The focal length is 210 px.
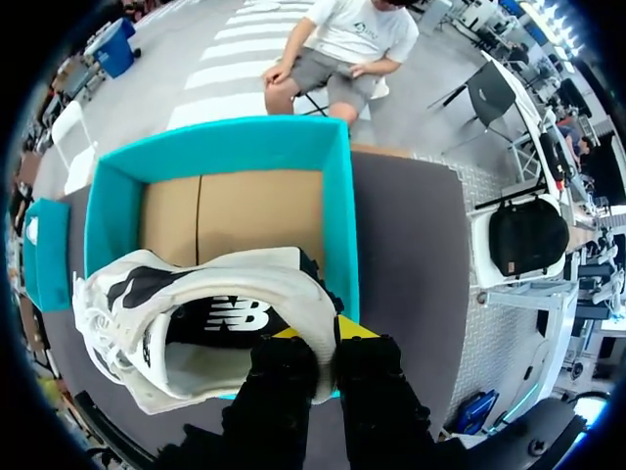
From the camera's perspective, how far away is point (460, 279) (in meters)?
0.367

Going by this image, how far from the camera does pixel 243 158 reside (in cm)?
26.3

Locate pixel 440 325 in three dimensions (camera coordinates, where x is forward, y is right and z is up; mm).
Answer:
(351, 233, -173)

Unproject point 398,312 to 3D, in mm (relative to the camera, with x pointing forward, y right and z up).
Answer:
(338, 128, -129)

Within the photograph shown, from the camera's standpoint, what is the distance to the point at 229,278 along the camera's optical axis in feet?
0.263

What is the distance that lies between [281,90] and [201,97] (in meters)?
0.994

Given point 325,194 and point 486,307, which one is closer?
point 325,194

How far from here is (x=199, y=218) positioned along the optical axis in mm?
291

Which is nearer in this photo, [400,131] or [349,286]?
[349,286]

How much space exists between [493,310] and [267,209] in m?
1.939

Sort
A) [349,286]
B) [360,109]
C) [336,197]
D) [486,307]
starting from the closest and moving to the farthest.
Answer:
[349,286] → [336,197] → [360,109] → [486,307]

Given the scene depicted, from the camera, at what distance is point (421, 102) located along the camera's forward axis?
1.360 m

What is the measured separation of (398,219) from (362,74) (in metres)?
0.799

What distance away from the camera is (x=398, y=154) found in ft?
4.133

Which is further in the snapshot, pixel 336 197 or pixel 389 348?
pixel 336 197

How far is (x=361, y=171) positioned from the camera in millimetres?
347

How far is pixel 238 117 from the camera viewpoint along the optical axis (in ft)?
0.595

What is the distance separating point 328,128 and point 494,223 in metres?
0.984

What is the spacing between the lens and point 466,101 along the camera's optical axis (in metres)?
1.499

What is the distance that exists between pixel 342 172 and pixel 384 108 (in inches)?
58.95

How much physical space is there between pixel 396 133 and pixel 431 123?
431 mm

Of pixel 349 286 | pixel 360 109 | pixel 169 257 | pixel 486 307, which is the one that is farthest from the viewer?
pixel 486 307

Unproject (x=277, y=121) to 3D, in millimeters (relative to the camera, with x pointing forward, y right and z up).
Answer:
(190, -53, 127)
